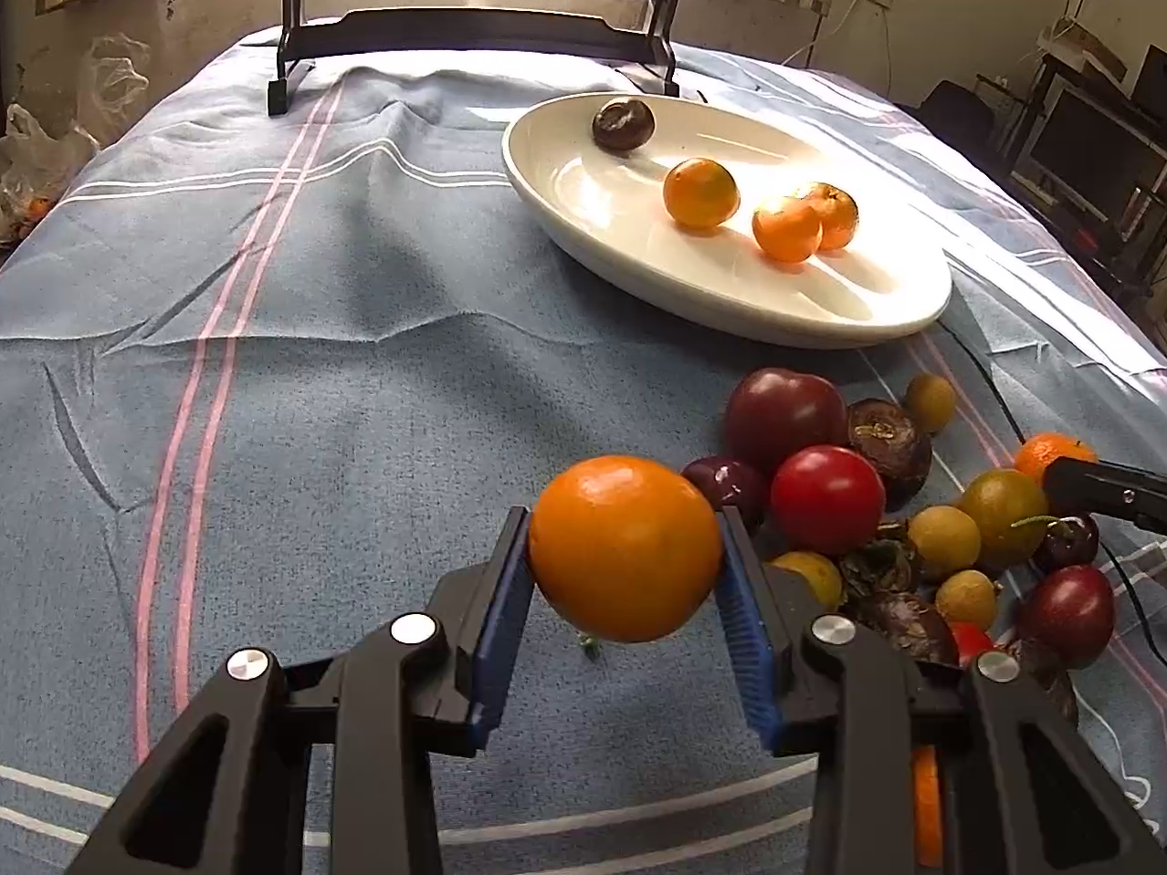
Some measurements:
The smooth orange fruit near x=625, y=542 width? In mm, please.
Around 38 millimetres across.

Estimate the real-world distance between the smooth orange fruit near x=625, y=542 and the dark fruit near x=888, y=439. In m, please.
Around 0.128 metres.

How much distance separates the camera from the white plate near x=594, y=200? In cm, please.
Somewhere near 28.6 centimetres.

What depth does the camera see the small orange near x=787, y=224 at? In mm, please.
The depth is 262 millimetres.

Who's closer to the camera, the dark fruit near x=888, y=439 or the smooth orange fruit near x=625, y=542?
Closer: the smooth orange fruit

